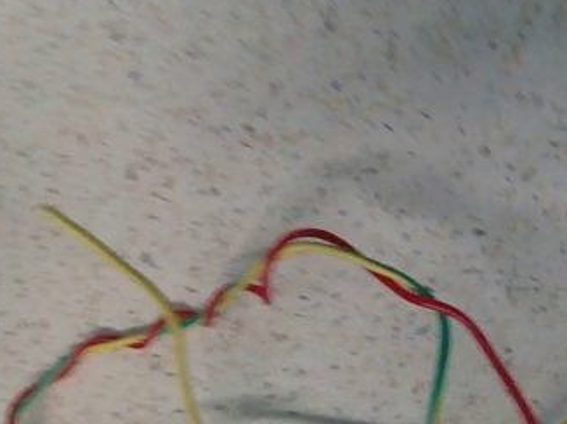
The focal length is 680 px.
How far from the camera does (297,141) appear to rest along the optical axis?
0.226 meters

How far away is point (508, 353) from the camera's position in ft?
0.658

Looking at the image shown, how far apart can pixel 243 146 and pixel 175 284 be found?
0.177 ft

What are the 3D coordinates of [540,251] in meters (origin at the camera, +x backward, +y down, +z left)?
(-0.200, 0.012, -0.074)

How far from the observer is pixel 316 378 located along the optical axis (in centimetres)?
21.8

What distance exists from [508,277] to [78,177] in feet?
0.510

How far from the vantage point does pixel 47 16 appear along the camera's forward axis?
10.34 inches

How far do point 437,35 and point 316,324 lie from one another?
0.099 metres

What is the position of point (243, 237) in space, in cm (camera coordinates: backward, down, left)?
(-23.0, 0.9, 1.4)

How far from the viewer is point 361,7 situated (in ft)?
0.728

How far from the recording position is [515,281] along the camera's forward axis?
0.201 meters

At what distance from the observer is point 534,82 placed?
203mm

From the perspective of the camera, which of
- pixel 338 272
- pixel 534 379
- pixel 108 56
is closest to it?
pixel 534 379

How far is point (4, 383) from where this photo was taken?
0.845ft

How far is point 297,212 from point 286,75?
0.046 m

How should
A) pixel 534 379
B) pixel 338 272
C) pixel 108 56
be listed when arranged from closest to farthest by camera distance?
pixel 534 379
pixel 338 272
pixel 108 56

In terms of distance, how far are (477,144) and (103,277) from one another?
5.43 inches

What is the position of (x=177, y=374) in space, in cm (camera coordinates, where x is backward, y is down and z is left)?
(-23.4, 5.6, 3.7)

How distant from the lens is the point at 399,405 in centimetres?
21.0

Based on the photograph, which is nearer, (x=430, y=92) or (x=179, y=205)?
(x=430, y=92)

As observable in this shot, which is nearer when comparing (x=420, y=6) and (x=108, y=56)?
(x=420, y=6)

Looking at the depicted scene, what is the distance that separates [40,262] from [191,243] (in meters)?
0.064

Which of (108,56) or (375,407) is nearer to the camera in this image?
(375,407)
